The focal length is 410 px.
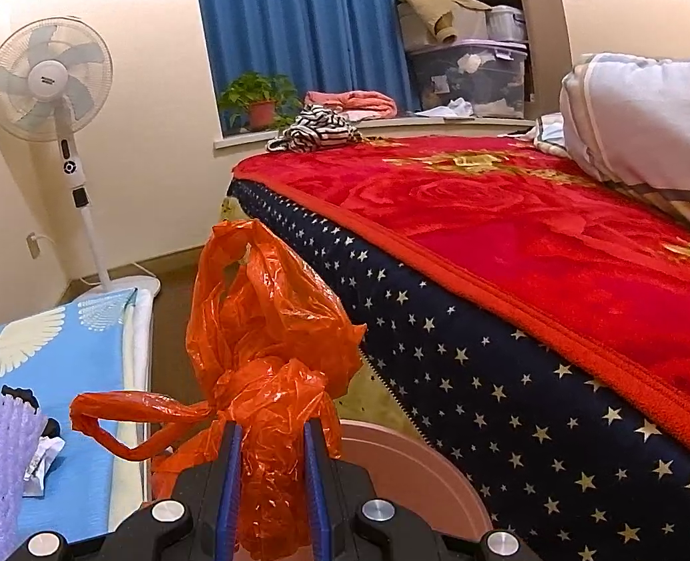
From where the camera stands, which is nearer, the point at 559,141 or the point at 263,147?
the point at 559,141

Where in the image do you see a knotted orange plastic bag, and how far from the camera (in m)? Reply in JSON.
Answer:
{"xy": [265, 358], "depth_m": 0.141}

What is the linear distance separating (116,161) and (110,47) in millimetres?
488

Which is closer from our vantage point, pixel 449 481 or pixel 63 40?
pixel 449 481

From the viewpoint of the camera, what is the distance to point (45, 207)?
4.302 ft

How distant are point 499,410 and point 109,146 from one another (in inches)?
63.78

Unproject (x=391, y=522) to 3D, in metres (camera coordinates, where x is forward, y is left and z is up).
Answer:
(0.071, -0.011, -0.047)

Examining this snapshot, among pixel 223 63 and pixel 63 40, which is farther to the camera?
pixel 223 63

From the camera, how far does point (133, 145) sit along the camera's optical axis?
4.612 ft

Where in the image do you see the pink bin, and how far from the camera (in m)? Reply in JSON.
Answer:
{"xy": [406, 471], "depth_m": 0.322}

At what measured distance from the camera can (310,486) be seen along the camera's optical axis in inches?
3.61

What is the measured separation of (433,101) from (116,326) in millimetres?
2402

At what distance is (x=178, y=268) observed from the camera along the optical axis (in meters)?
1.62

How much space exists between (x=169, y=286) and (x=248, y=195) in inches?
29.08

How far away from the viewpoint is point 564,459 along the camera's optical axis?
18.8cm

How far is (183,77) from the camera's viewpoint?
141.0 cm

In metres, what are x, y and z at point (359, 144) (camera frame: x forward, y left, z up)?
(1.116, -0.050, 0.382)

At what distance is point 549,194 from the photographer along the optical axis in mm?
495

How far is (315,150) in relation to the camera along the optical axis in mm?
1042
